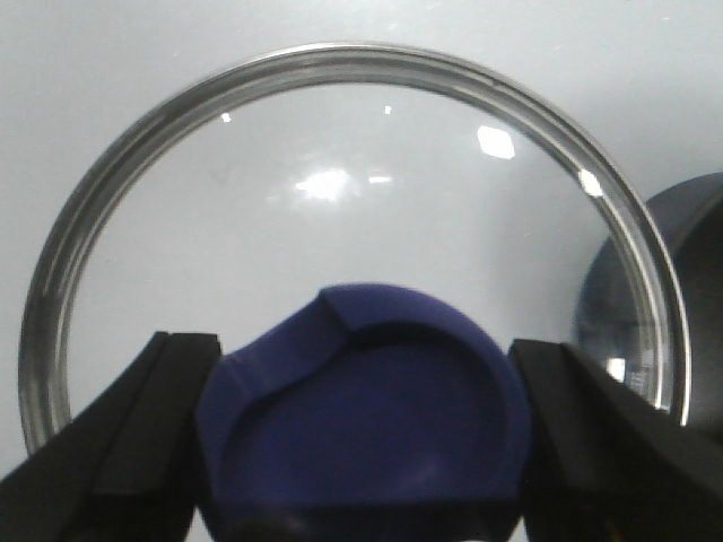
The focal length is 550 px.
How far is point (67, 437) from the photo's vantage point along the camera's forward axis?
78 millimetres

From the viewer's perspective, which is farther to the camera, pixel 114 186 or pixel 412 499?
pixel 114 186

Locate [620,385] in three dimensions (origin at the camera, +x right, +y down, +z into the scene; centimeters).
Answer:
(4.2, 2.3, 9.0)

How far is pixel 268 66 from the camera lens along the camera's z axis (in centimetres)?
15.8

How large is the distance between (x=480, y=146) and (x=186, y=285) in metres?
0.175

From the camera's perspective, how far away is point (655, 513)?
72 mm

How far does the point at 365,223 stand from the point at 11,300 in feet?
0.655

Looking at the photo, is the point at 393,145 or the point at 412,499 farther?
the point at 393,145

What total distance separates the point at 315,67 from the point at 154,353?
0.313ft

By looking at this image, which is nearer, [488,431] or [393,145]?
[488,431]

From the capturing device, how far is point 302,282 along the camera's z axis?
0.300 meters

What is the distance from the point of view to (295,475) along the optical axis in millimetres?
83

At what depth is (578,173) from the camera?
16.7cm

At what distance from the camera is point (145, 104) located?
30.2cm

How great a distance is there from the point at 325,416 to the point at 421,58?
111 mm

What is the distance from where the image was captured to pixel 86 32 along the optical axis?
303 mm

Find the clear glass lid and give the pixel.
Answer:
(339,192)

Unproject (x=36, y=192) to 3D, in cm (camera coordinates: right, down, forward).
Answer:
(-17.8, -2.9, 30.5)
